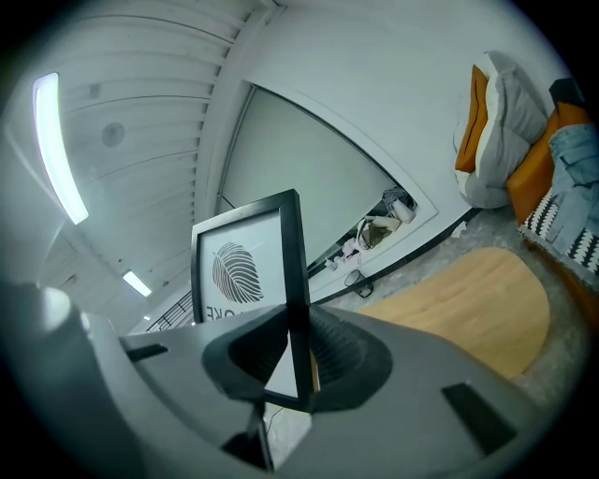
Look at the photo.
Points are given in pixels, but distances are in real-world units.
range the spot at [340, 307] to the spot at [375, 274]:
64 cm.
range the spot at [413, 142] to the spot at [395, 270]:
121 cm.
range the spot at [336, 234] to the spot at [240, 154]:
166 cm.
the spot at [395, 270] distance to camera:
131 cm.
depth at the spot at [413, 142]:
75 cm.
